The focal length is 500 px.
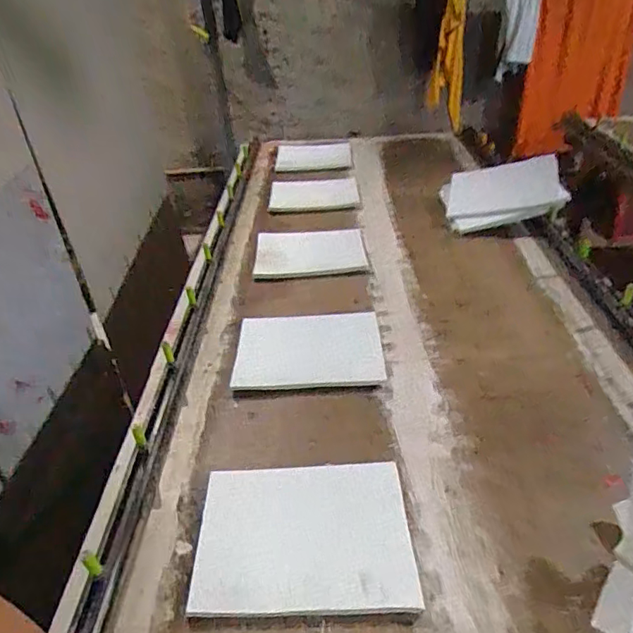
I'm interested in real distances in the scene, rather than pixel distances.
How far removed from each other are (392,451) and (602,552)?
27.9 cm

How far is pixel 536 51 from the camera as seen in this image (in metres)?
2.042

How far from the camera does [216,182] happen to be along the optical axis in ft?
7.941

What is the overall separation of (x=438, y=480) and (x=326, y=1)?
1.634m

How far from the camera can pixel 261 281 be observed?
110.3 centimetres

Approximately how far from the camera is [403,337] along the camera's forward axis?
3.114ft

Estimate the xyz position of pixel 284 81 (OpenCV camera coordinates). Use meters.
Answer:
(-0.135, -0.991, 2.107)

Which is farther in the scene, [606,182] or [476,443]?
[606,182]

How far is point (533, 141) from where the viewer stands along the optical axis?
2400mm

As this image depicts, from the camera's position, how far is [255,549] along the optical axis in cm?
63.1

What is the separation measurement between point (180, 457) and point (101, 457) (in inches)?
17.89

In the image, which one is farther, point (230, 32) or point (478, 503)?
point (230, 32)

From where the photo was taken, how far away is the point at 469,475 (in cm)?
70.0

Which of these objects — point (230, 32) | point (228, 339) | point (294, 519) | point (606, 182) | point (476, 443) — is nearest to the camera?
point (294, 519)

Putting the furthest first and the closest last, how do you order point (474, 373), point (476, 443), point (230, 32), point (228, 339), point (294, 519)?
point (230, 32) → point (228, 339) → point (474, 373) → point (476, 443) → point (294, 519)

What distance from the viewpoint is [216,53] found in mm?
1793

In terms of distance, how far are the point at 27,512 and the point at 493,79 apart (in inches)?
89.61

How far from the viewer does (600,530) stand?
616 mm

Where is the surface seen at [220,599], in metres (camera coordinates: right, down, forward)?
(-0.110, 0.327, 0.577)

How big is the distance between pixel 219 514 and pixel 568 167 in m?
2.005

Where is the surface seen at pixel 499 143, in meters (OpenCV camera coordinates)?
(0.914, -0.865, 2.496)

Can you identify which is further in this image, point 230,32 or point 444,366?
point 230,32

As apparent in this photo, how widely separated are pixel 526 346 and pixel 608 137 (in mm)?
1399
